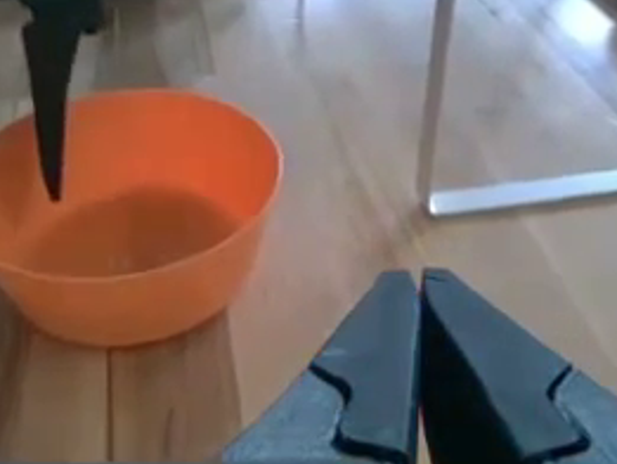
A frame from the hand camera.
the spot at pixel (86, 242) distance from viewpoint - 32.6 cm.
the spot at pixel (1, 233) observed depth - 30.0 cm.
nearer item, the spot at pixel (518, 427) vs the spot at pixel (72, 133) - The spot at pixel (518, 427).
